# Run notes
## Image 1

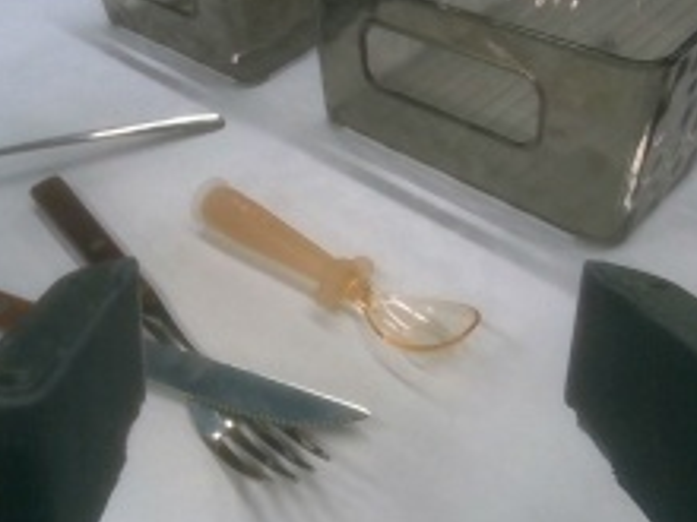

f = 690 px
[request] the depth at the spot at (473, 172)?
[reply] Around 281mm.
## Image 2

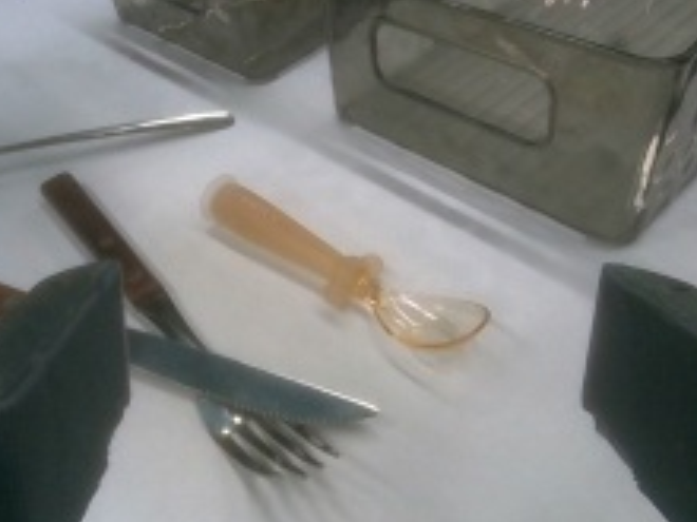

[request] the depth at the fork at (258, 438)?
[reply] Around 212mm.
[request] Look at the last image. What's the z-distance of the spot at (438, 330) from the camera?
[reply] Around 239mm.
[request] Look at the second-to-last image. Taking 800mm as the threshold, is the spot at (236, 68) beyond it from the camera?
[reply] No.
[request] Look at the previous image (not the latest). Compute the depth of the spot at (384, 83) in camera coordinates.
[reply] Around 297mm.
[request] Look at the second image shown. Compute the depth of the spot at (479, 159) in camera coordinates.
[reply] Around 278mm.
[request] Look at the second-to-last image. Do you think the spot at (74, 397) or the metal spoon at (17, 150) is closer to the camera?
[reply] The spot at (74, 397).
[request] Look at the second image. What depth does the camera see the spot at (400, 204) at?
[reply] Around 287mm.
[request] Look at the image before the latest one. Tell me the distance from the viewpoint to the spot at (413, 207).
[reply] Around 285mm.
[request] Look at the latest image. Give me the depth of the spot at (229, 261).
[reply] Around 272mm.
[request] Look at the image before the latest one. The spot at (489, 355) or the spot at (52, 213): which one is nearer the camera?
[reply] The spot at (489, 355).
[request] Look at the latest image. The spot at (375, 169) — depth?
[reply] Around 305mm.
